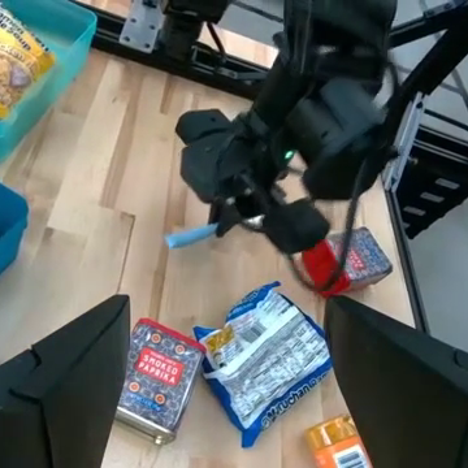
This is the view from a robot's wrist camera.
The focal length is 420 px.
| Euclidean distance to the blue-handled utensil seen at (190, 237) from fingertips (cm) | 35 |
